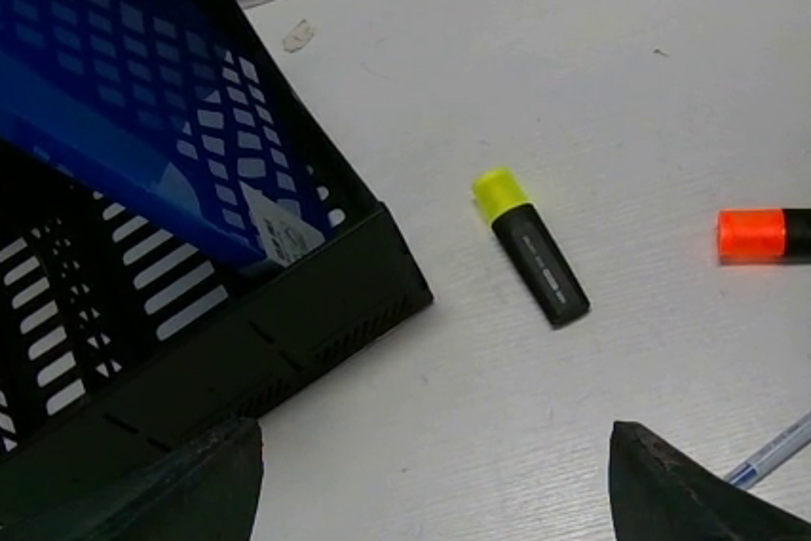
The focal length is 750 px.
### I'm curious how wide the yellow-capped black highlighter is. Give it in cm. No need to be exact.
The yellow-capped black highlighter: about 3cm.

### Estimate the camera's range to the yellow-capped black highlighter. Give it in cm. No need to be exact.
It's about 41cm away.

